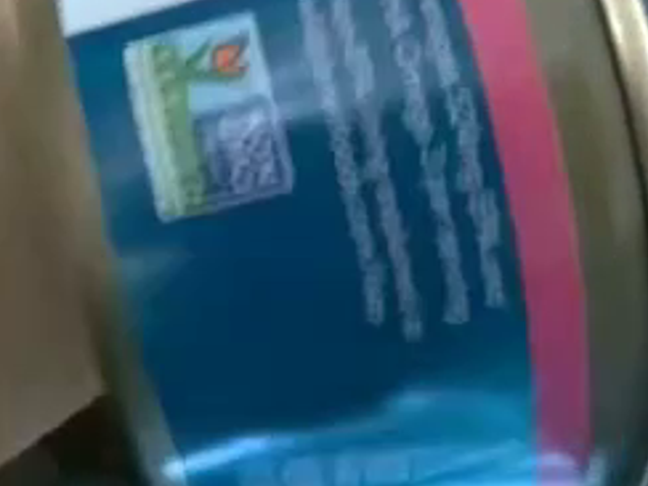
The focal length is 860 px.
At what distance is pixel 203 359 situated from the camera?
2.65 inches

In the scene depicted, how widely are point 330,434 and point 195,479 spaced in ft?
0.04

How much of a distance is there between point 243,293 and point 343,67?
0.063 ft

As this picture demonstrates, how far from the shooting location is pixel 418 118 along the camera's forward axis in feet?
0.22

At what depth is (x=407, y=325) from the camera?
0.07 meters

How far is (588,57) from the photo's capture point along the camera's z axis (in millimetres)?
67

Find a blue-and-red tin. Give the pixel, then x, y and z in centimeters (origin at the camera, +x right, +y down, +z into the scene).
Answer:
(354, 173), at (0.2, -0.5, 6.6)

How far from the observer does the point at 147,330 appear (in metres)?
0.07

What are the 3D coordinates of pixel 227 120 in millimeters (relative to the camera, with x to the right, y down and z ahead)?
(-8, -10, 67)

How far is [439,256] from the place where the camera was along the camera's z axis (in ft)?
0.22

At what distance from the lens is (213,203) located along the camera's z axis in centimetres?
6.6

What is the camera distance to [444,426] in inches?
2.82

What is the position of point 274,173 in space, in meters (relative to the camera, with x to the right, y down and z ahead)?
(-0.004, -0.005, 0.066)

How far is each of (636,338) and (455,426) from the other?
0.02m
